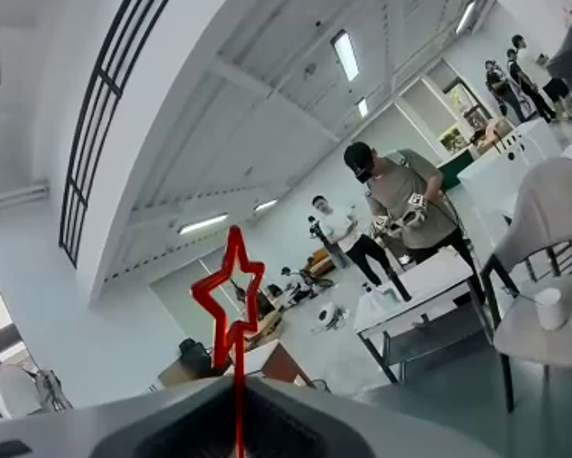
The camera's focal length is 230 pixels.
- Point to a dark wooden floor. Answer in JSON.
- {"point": null}
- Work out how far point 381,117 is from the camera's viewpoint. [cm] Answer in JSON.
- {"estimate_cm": 505}
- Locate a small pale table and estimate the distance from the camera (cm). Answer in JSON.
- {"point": [415, 290], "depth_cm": 119}
